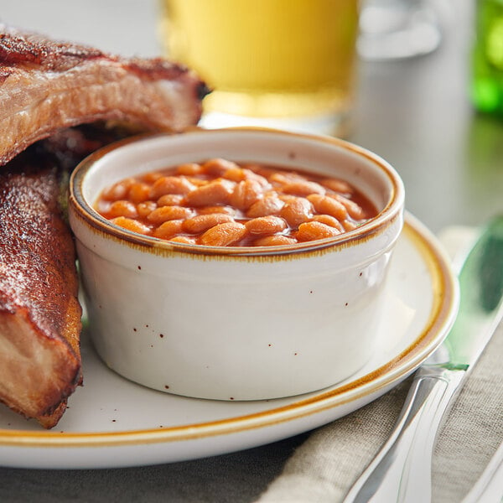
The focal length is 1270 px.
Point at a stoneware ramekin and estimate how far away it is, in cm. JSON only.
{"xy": [235, 287], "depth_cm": 32.0}
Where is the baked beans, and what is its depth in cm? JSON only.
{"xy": [234, 204], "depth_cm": 35.5}
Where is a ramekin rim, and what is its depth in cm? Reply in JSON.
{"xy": [207, 250], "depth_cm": 31.8}
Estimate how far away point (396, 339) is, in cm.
35.8
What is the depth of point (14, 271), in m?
0.327
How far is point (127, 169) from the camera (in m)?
0.389
